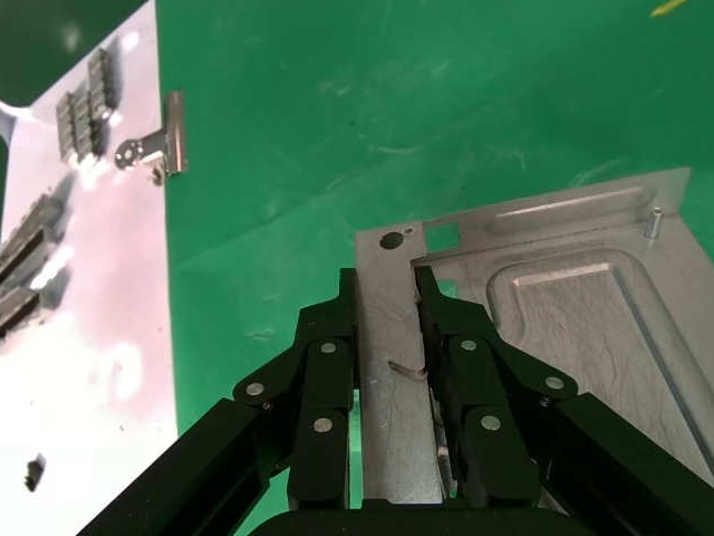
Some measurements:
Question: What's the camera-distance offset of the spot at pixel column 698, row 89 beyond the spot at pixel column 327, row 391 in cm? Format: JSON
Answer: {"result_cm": 8.8}

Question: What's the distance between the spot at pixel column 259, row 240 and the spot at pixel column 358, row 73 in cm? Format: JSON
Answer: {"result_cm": 11.4}

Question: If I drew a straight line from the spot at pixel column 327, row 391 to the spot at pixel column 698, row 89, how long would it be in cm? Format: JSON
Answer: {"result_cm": 19.3}

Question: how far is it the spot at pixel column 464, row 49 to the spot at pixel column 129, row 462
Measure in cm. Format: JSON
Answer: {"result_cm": 46.3}

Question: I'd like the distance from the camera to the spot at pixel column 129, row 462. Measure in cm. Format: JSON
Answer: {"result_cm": 46.6}

